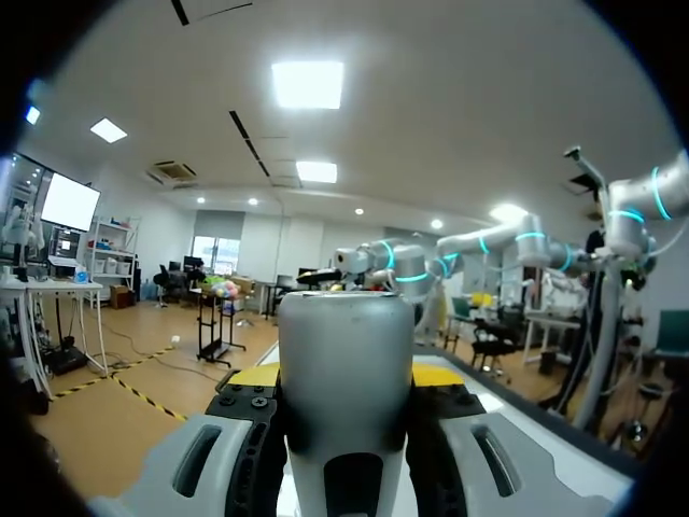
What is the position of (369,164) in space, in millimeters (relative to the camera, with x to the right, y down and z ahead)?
(278, -1434, 2970)

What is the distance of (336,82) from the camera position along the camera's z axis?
4.714 ft

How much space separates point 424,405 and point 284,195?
4.499 metres

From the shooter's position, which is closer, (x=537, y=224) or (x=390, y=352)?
(x=390, y=352)

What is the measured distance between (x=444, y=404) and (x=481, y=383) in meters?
0.616

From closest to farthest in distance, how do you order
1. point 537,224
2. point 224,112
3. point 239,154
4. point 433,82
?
point 537,224 < point 433,82 < point 224,112 < point 239,154

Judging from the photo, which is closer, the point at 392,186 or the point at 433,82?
the point at 433,82

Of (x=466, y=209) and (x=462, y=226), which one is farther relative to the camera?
(x=462, y=226)

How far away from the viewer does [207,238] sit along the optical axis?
185.98 inches

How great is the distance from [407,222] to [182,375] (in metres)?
5.037

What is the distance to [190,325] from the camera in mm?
2857

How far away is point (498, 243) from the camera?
0.735 m

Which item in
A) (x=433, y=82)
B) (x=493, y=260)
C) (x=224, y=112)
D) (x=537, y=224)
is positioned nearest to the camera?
(x=537, y=224)

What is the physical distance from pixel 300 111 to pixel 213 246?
4.088 metres

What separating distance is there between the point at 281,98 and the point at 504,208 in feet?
13.351

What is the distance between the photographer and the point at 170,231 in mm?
4096

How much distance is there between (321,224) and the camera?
16.917 ft

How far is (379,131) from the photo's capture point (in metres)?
2.203

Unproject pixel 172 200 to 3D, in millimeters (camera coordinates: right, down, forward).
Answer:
(-4158, -1541, 4001)

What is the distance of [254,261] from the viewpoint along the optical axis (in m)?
4.868

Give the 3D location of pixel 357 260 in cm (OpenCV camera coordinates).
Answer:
(2.3, -1.8, 65.3)

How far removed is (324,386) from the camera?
68 millimetres

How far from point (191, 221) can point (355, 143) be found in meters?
4.725
